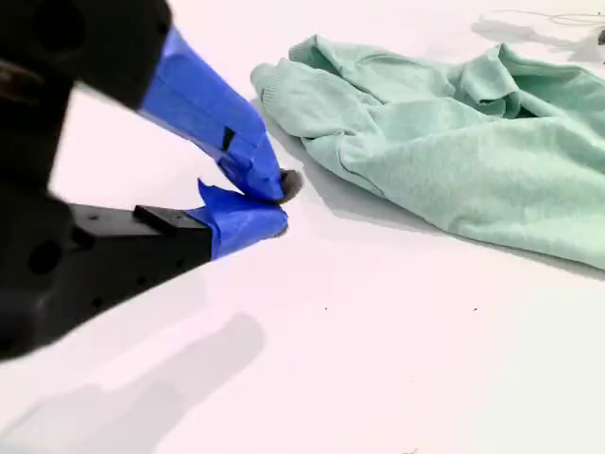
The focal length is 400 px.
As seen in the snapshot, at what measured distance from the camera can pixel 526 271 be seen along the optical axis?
0.580 feet

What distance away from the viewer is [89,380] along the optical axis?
139 millimetres

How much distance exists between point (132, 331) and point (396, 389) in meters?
0.10

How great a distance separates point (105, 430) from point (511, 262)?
166 millimetres

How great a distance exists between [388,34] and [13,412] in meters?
0.46

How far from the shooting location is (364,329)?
6.07 inches

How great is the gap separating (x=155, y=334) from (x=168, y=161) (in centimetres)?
13.1

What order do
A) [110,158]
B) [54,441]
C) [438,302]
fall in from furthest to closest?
[110,158] > [438,302] > [54,441]

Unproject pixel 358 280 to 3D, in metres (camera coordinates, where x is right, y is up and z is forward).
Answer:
(0.015, -0.029, 0.173)

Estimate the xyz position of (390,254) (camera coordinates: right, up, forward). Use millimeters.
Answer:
(31, -18, 185)

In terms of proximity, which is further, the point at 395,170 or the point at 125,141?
the point at 125,141

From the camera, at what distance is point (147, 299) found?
0.541 ft

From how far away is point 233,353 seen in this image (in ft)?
0.48

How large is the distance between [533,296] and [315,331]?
0.09m

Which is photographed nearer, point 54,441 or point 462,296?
point 54,441

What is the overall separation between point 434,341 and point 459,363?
11 millimetres

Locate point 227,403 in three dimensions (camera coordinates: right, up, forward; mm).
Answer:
(-31, -65, 133)

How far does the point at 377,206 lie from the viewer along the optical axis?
0.21 meters

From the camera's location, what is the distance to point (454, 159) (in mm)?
186

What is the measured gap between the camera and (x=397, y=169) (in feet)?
0.63

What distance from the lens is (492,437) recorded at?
0.12 meters

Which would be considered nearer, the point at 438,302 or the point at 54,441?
the point at 54,441

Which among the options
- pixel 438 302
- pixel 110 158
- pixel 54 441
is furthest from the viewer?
pixel 110 158
